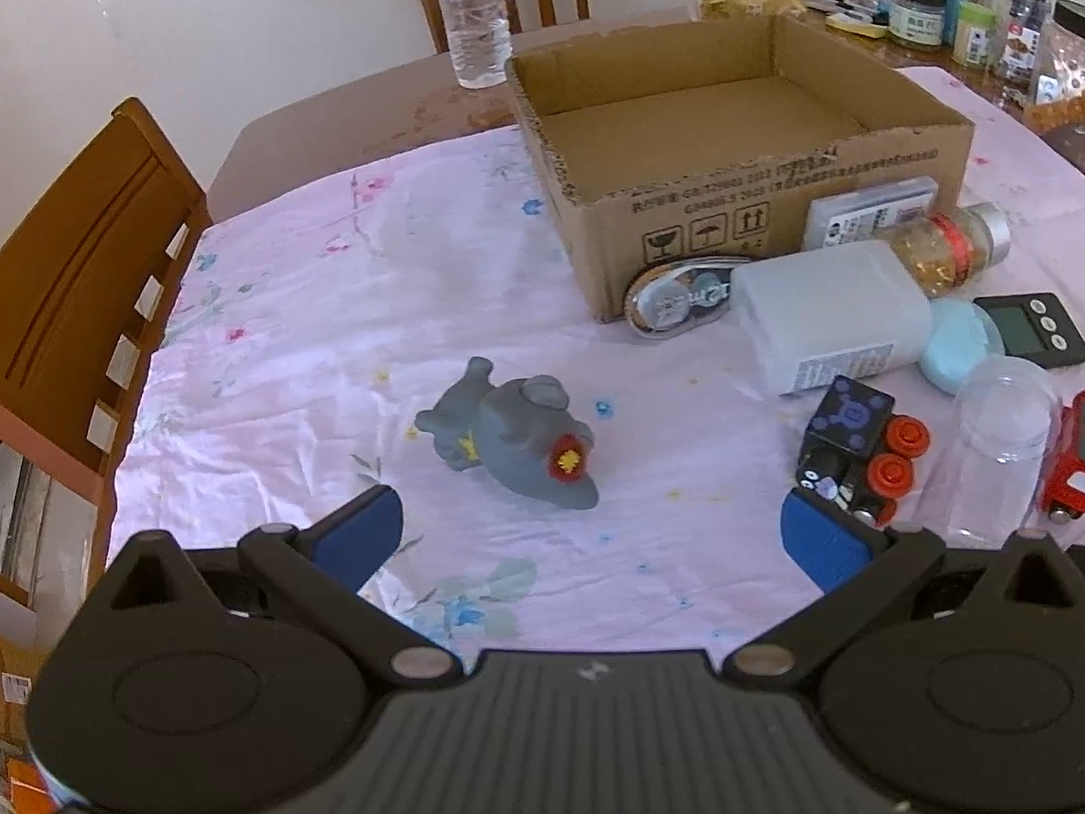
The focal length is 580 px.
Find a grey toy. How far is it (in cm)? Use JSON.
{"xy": [519, 426], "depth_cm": 20.2}
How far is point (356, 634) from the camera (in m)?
0.063
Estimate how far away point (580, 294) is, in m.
0.319
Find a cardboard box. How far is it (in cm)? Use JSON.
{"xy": [670, 141], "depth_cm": 40.2}
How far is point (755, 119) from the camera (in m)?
0.413
